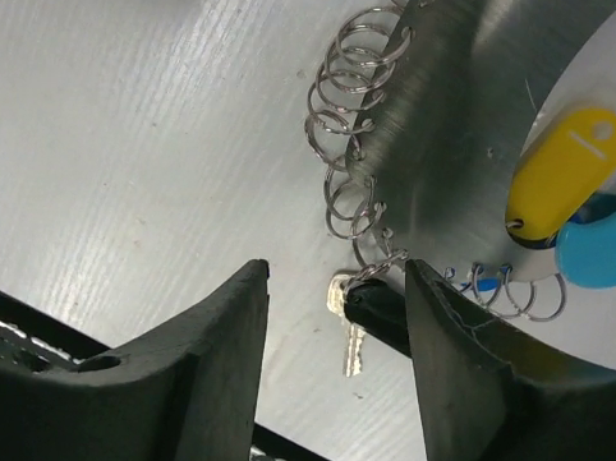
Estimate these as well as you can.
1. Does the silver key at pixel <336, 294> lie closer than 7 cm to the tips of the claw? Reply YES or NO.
YES
